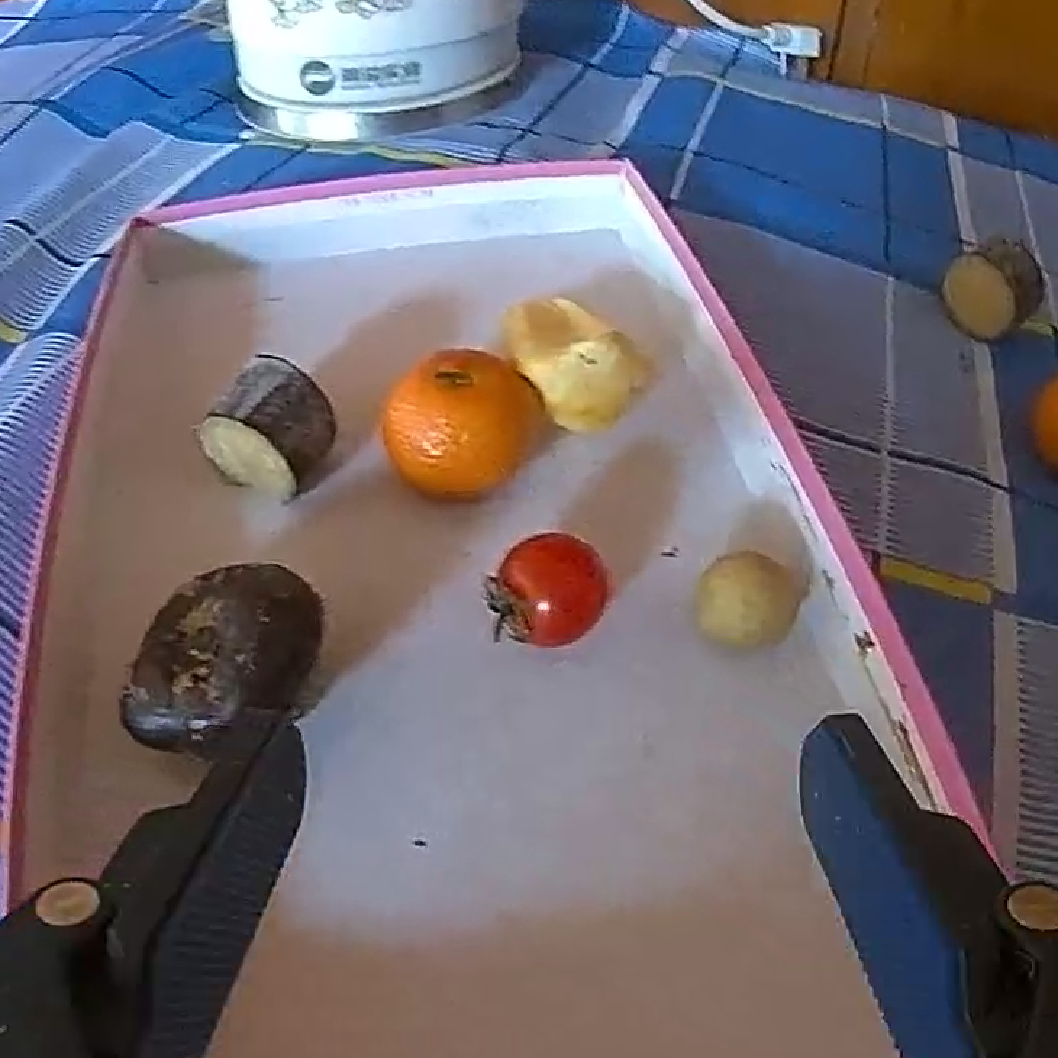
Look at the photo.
**Question:** If the dark brown fruit seen at (219, 655) were pushed to the left in the image, would it end up nearer the photo's centre?
**Answer:** no

**Question:** Viewing this image upside down (turned, not mirrored), which side of the small tan fruit seen at (748, 597) is the dark brown fruit seen at (219, 655) on, left or right?
**Answer:** right

**Question:** Viewing this photo upside down, on which side of the red tomato seen at (548, 589) does the small tan fruit seen at (748, 597) appear: right or left?
**Answer:** left

